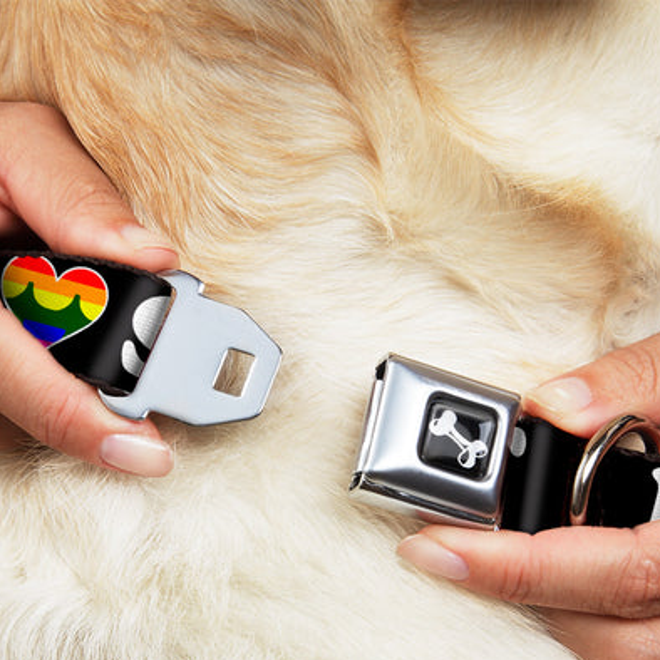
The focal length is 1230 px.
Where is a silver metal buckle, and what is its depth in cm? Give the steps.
Pixel: (200, 362)
Opposite edges: (134, 419), (252, 319)
Span in pixels = sqrt((252 - 134)^2 + (419 - 319)^2) = 155 px
Physical span: about 3.0 cm
Depth = focal length * physical span / span in pixels = 1230 * 3.0 / 155 = 23.8 cm
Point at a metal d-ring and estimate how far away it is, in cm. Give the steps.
Pixel: (602, 451)
Opposite edges: (570, 521), (645, 417)
Span in pixels = sqrt((645 - 570)^2 + (521 - 417)^2) = 128 px
Physical span: about 2.5 cm
Depth = focal length * physical span / span in pixels = 1230 * 2.5 / 128 = 24.0 cm
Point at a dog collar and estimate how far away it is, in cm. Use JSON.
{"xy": [138, 335], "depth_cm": 24.1}
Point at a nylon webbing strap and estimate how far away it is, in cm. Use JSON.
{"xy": [81, 310], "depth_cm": 24.4}
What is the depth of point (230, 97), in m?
0.26
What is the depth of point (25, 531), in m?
0.26
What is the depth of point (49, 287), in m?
0.25
